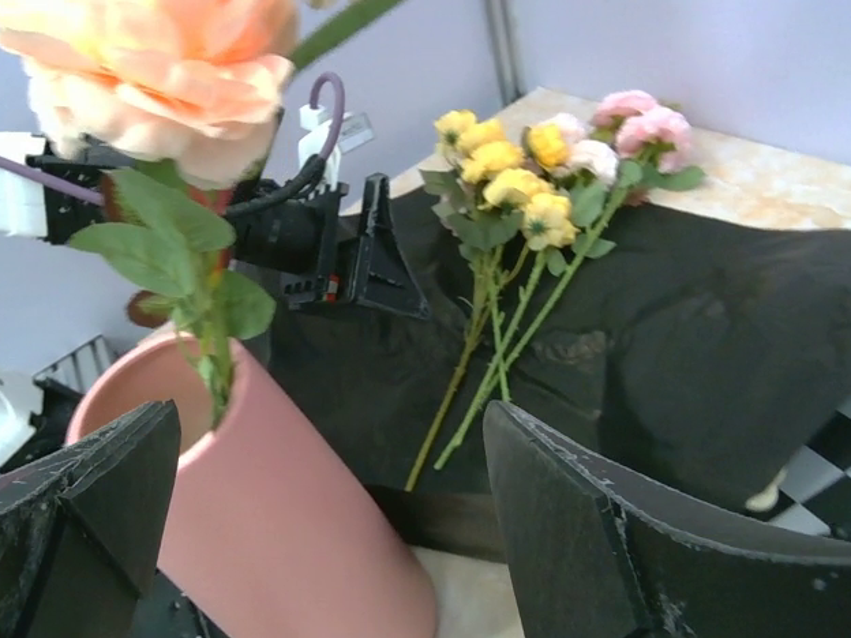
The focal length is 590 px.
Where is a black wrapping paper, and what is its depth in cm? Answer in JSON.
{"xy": [718, 330], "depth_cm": 44.7}
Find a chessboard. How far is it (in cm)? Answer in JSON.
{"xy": [850, 490], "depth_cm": 35.1}
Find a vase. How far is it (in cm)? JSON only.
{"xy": [288, 558], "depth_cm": 27.3}
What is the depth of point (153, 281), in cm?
20.3
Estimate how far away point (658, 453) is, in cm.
39.6
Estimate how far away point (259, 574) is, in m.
0.27
